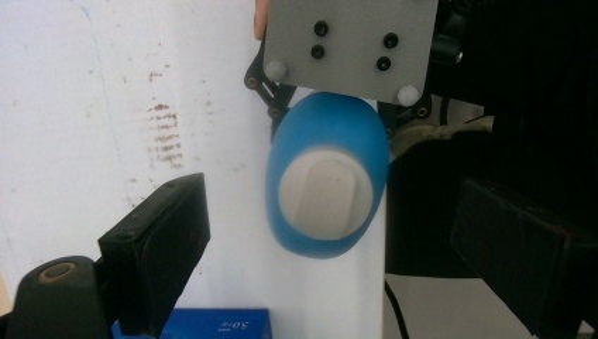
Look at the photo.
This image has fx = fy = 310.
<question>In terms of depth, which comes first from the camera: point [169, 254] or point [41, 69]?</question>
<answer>Point [169, 254].</answer>
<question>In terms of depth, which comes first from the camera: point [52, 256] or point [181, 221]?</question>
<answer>Point [181, 221].</answer>
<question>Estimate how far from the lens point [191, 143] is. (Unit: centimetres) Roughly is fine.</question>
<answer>35 centimetres.</answer>
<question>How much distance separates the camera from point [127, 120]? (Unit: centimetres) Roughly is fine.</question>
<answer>35 centimetres.</answer>
